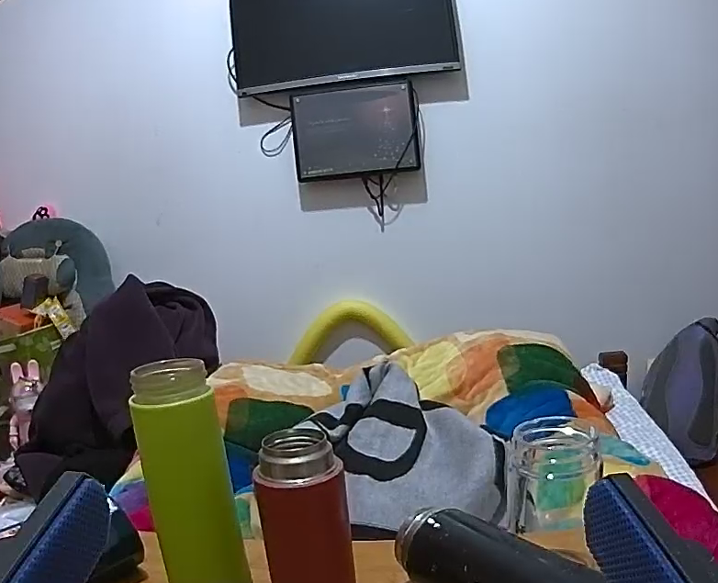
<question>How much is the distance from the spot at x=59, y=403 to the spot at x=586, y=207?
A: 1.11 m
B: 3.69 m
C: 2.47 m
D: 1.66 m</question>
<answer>D</answer>
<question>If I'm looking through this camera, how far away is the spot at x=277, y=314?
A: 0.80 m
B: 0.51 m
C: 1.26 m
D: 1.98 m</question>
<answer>D</answer>
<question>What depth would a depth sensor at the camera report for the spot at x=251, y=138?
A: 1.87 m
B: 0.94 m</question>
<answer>A</answer>
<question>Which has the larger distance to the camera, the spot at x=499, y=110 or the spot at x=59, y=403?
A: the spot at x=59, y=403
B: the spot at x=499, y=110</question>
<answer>B</answer>
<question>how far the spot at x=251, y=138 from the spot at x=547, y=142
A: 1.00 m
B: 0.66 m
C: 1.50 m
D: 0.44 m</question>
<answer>A</answer>
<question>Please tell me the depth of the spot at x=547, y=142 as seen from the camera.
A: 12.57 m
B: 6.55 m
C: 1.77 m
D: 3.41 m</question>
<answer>C</answer>
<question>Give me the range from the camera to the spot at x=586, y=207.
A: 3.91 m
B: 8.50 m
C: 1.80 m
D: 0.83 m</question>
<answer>C</answer>
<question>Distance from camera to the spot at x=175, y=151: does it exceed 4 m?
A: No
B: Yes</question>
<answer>A</answer>
